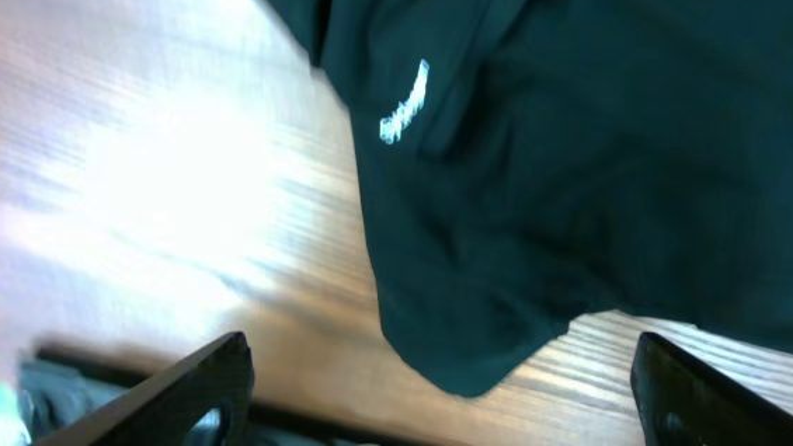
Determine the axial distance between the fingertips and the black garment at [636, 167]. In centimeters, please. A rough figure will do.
Approx. 21cm
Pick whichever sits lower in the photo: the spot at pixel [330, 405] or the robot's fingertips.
The spot at pixel [330, 405]
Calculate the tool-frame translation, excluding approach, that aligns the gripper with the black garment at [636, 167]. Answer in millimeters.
Right 128mm / down 45mm
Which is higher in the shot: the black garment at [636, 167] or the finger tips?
The black garment at [636, 167]
